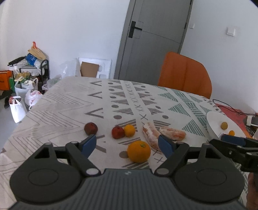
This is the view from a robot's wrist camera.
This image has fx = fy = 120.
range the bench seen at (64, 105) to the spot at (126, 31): 142 cm.
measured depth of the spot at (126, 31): 130 cm.
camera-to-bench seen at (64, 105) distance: 27 cm.
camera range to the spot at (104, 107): 29 cm.
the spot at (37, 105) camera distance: 24 cm.
